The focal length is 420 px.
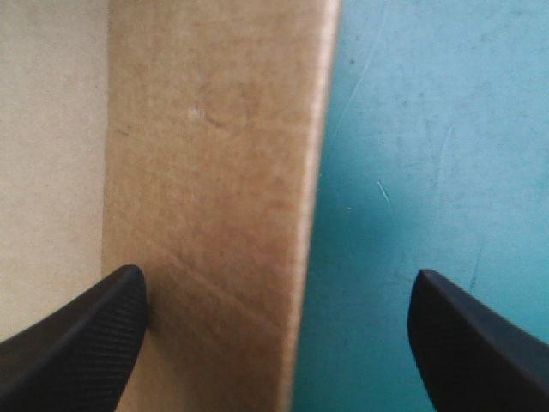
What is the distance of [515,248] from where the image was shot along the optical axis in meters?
0.177

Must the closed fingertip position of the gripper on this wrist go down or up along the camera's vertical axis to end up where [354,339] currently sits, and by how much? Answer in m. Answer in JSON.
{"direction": "down", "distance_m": 0.036}

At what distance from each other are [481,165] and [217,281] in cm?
12.6

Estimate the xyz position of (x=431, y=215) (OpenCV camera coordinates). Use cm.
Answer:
(6.6, 1.3, 17.9)

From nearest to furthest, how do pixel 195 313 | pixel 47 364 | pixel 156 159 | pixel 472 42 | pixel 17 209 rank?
pixel 47 364 → pixel 195 313 → pixel 156 159 → pixel 472 42 → pixel 17 209

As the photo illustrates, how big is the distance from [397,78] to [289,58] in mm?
107

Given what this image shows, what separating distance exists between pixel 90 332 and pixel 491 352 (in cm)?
8.0

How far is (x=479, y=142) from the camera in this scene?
17.3cm

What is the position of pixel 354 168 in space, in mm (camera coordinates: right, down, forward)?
(35, -7, 179)

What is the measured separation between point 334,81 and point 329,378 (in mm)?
131

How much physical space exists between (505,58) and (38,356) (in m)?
0.181

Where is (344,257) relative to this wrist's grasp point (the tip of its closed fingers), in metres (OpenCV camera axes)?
(0.030, -0.001, 0.062)

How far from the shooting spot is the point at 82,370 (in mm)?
86

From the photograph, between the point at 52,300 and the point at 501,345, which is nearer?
the point at 501,345

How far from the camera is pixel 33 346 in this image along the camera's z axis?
7.8 cm

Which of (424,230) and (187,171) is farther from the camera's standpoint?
(424,230)

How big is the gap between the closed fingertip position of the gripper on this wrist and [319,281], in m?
0.069

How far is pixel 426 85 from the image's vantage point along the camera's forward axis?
172 millimetres

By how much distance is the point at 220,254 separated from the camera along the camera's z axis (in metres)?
0.099

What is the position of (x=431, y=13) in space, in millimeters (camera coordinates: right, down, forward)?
(63, -68, 169)

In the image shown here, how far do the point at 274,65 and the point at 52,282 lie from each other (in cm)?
17.0

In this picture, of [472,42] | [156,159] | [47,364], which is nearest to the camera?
[47,364]

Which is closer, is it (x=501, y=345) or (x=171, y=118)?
(x=501, y=345)

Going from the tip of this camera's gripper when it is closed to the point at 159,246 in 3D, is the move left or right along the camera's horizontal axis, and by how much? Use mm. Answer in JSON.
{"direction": "left", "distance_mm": 36}

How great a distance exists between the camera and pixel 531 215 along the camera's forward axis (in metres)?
0.174

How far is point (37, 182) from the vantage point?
7.63 inches

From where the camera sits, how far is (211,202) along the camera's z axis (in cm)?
10.2
